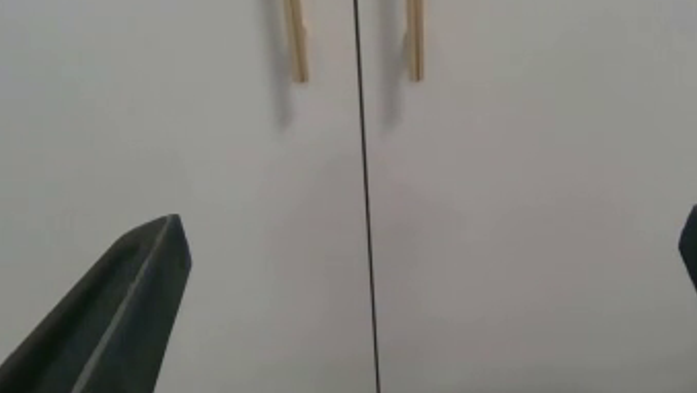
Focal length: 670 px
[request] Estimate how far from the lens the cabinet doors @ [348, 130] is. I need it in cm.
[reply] 51.7 cm
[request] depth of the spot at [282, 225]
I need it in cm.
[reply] 56.5 cm
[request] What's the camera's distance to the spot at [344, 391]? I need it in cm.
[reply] 66.8 cm
